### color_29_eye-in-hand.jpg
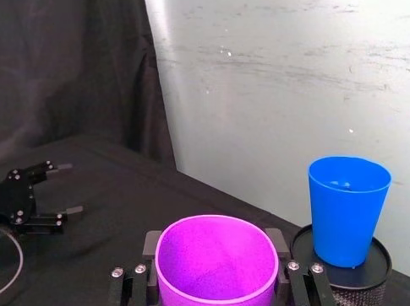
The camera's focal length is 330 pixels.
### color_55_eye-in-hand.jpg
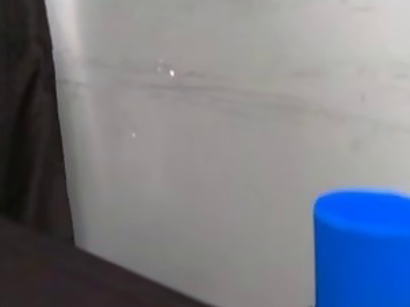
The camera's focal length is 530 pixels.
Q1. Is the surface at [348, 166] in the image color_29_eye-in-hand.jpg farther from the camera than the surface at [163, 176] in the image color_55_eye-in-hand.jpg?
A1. No

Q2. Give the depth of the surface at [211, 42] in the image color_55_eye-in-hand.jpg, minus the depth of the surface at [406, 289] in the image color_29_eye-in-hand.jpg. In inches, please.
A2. 16.9 inches

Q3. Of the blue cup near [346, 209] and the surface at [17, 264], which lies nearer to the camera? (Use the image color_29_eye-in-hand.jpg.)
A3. The blue cup near [346, 209]

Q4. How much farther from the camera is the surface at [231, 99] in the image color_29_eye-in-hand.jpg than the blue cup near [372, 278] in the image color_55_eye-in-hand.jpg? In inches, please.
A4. 24.9 inches

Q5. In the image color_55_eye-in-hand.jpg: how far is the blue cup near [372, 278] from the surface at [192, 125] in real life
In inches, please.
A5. 24.5 inches

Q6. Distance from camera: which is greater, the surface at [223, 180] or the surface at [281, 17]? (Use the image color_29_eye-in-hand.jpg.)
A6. The surface at [223, 180]

